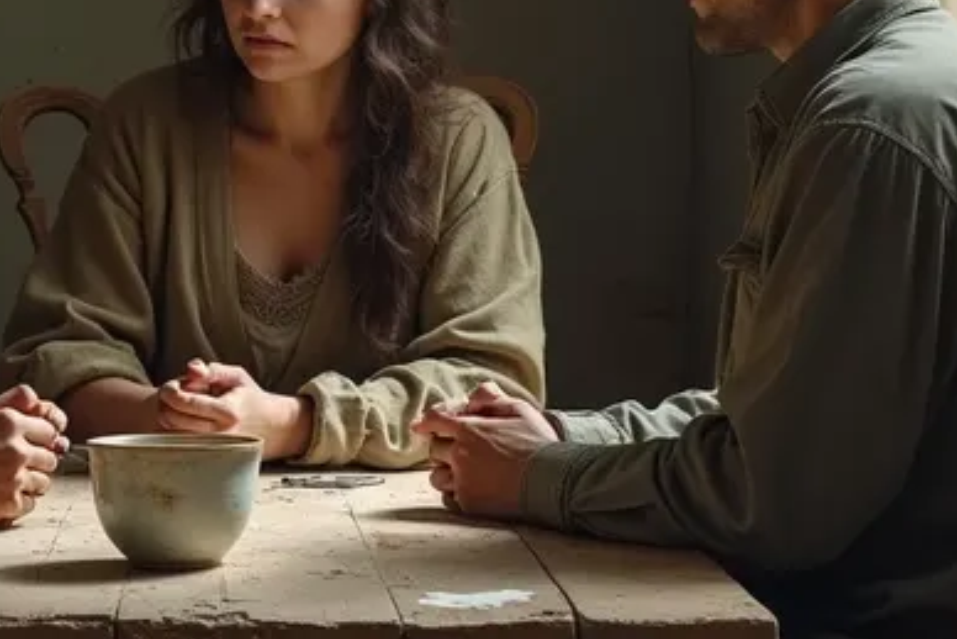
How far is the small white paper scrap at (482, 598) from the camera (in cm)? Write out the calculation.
Endpoints: (417, 602), (532, 598)
Physical size ≈ 8.6 cm
Size in pixels = sqrt((532 - 417)^2 + (602 - 598)^2) = 115 px
Focal length ≈ 2340 px
Depth = focal length * physical size / size in pixels = 2340 * 8.6 / 115 = 175.0 cm
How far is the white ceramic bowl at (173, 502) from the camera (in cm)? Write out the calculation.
Endpoints: (92, 499), (256, 499)
Physical size ≈ 12.8 cm
Size in pixels = 256 - 92 = 164 px
Depth = focal length * physical size / size in pixels = 2340 * 12.8 / 164 = 182.6 cm
